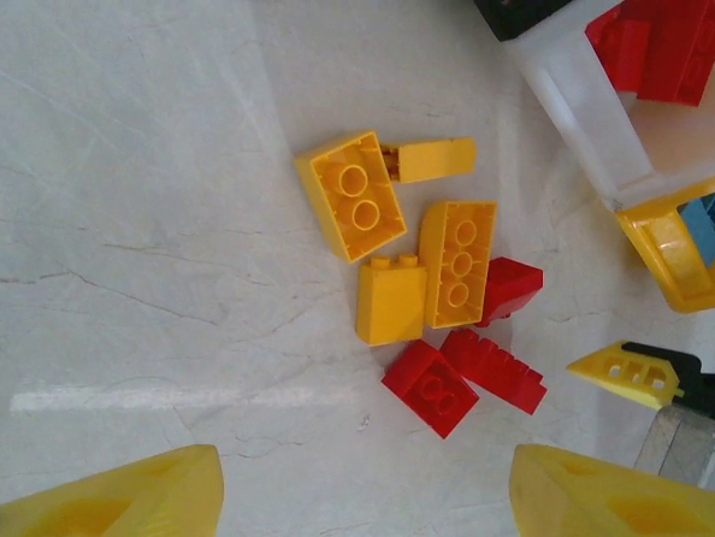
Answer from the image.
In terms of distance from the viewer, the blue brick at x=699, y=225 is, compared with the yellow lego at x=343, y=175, farther.
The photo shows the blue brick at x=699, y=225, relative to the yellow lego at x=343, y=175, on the right.
